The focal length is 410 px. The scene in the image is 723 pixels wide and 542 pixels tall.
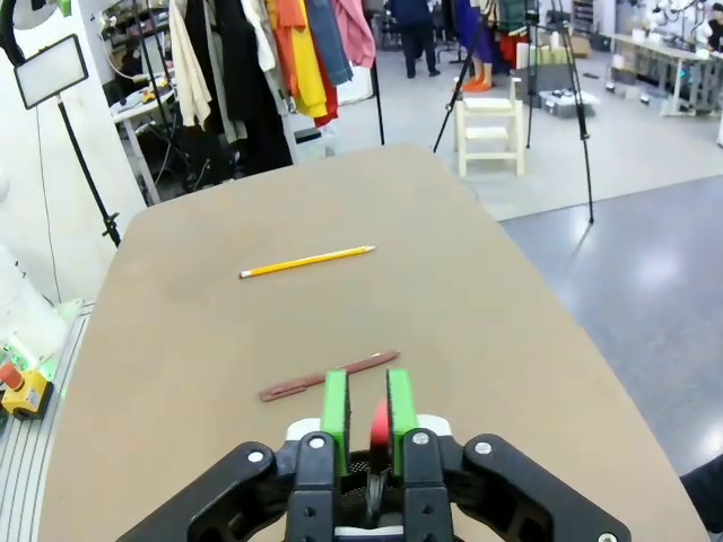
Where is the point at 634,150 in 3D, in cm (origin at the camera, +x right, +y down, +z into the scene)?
(218.0, -104.2, 266.5)

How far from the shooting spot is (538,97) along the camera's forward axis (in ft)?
11.06

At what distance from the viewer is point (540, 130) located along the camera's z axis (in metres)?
3.02

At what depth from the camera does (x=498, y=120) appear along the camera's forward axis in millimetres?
2932

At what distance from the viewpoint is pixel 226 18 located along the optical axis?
127.2 cm

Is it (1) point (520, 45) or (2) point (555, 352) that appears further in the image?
(1) point (520, 45)

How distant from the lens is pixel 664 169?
2411 mm

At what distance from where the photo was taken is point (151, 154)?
9.480ft

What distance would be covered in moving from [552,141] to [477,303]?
9.721 ft

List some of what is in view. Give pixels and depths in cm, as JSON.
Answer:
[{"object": "red-brown pen", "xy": [299, 385], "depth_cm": 38.4}, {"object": "yellow pen", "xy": [304, 262], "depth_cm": 52.9}]

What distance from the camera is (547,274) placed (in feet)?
5.88

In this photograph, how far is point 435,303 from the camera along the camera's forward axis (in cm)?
44.7

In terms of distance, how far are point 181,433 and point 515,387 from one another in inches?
12.67

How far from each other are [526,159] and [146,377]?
2.79 metres

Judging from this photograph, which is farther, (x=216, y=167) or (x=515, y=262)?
(x=216, y=167)

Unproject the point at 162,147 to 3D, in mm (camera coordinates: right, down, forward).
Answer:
(-1593, -1068, 2902)

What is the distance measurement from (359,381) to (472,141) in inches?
105.27

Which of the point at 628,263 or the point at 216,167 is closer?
the point at 628,263
